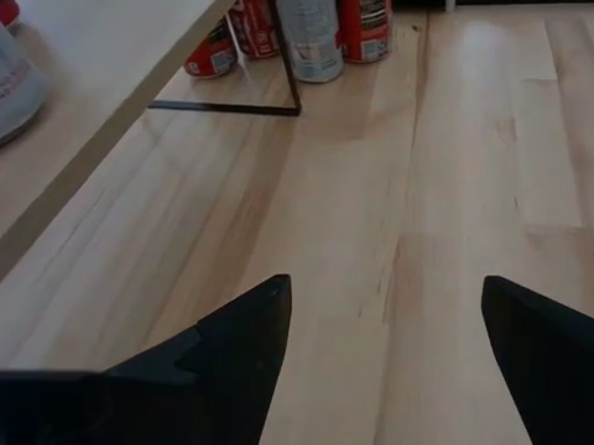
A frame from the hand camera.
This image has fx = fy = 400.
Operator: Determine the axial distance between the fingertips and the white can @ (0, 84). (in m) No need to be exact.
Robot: 0.08 meters
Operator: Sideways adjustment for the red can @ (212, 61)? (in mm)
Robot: left: 169 millimeters
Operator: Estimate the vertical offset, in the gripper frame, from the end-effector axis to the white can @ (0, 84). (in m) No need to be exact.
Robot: up: 0.05 meters
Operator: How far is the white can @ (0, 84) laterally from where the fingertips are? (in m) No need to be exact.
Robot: left: 0.16 meters
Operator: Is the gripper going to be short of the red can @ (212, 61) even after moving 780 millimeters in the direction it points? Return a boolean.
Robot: false
